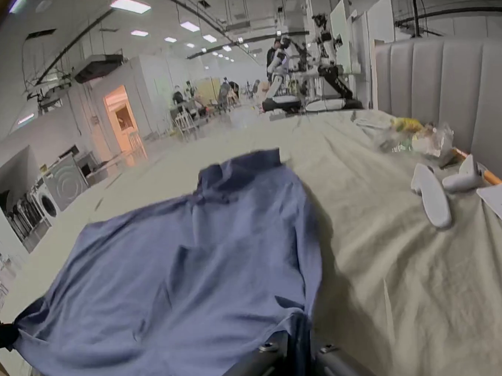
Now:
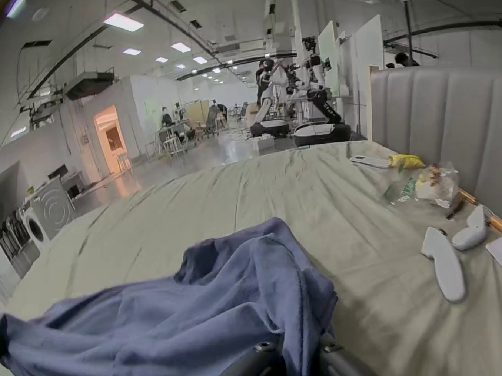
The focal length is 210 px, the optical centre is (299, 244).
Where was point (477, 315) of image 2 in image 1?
[464, 240]
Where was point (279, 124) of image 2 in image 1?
[291, 100]
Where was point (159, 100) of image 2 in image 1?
[170, 79]
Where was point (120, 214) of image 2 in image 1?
[135, 175]
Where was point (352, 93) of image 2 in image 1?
[365, 70]
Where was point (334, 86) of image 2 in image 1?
[346, 63]
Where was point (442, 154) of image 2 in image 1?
[440, 118]
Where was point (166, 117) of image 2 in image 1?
[177, 94]
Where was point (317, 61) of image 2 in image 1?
[328, 38]
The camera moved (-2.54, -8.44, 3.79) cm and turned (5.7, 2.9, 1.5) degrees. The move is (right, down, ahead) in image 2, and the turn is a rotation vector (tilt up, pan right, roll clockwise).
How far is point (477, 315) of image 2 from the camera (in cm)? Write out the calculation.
Same point in image 1: (464, 240)
Lens distortion: too large to triangulate
Estimated depth: about 20.9 cm
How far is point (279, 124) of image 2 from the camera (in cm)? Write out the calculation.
Same point in image 1: (291, 100)
Lens distortion: too large to triangulate
Estimated depth: about 335.5 cm
